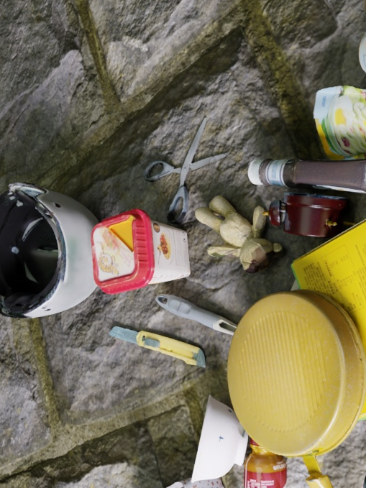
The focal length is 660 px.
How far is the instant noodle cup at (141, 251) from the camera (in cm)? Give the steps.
Edge pixels: (91, 251), (189, 251)
Real size across the view ≈ 14.9 cm
Size in pixels = 189 - 91 = 98 px
Distance from the camera = focal length × real size / size in pixels = 660 × 14.9 / 98 = 100.3 cm
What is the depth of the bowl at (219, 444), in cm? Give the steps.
Edge pixels: (212, 396), (193, 483)
Real size across the view ≈ 12.3 cm
Size in pixels = √((212 - 193)² + (483 - 396)²) = 89 px
Distance from the camera = focal length × real size / size in pixels = 660 × 12.3 / 89 = 91.2 cm
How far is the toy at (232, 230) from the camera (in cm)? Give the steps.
Edge pixels: (219, 195), (254, 272)
Real size across the view ≈ 12.1 cm
Size in pixels = √((254 - 219)² + (272 - 195)²) = 85 px
Distance from the camera = focal length × real size / size in pixels = 660 × 12.1 / 85 = 94.0 cm
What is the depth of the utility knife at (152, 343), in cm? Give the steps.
Edge pixels: (113, 326), (205, 360)
Real size across the view ≈ 15.6 cm
Size in pixels = √((205 - 113)² + (360 - 326)²) = 98 px
Distance from the camera = focal length × real size / size in pixels = 660 × 15.6 / 98 = 105.1 cm
